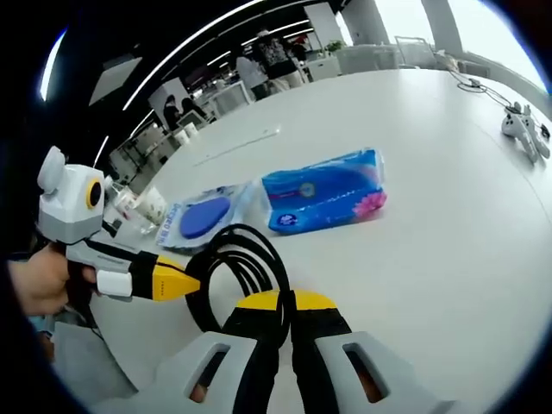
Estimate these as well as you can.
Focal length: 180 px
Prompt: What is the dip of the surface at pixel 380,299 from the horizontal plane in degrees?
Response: 0°.

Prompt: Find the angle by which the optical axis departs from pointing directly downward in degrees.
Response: 50°.

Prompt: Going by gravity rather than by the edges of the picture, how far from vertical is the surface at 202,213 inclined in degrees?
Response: 88°.

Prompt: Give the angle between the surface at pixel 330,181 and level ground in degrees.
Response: 51°.

